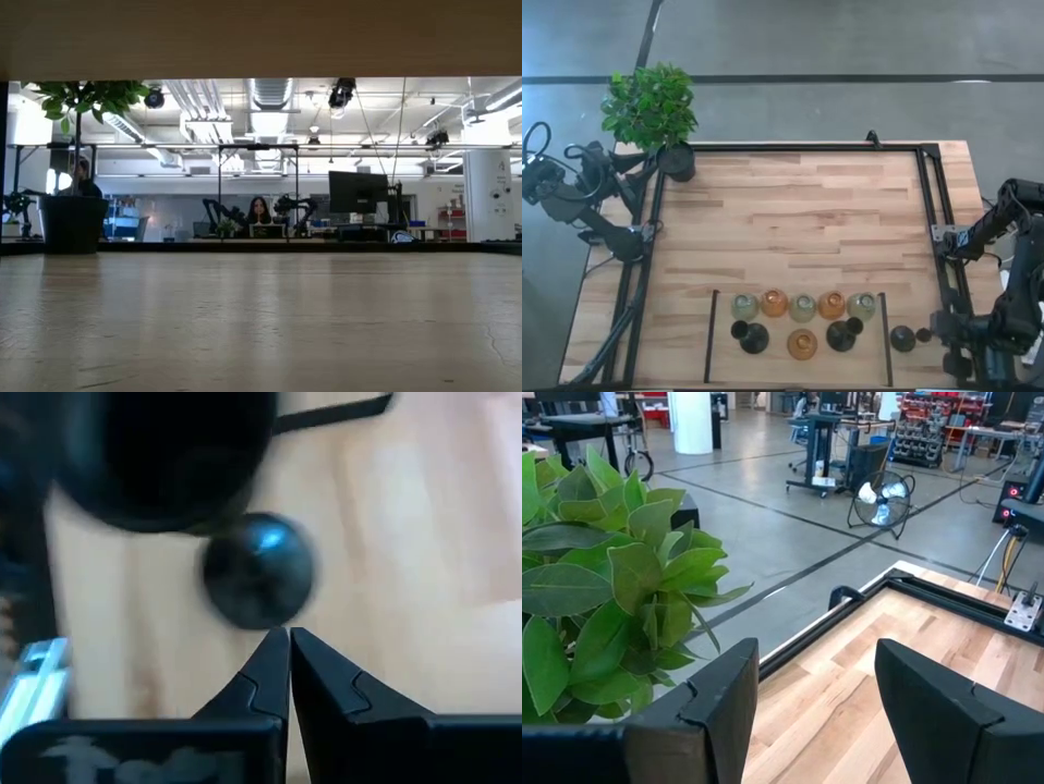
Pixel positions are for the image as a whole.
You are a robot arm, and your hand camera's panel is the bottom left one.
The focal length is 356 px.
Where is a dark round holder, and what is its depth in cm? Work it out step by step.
Position in the image: (258, 585)
Edge pixels: (214, 608), (307, 536)
Apparent size = sqrt((307 - 214)^2 + (608 - 536)^2) = 118 px
Real size: about 6.7 cm
Depth = focal length * real size / apparent size = 356 * 6.7 / 118 = 20.2 cm
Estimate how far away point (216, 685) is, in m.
0.20
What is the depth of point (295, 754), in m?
0.20
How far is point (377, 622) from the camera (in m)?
0.20
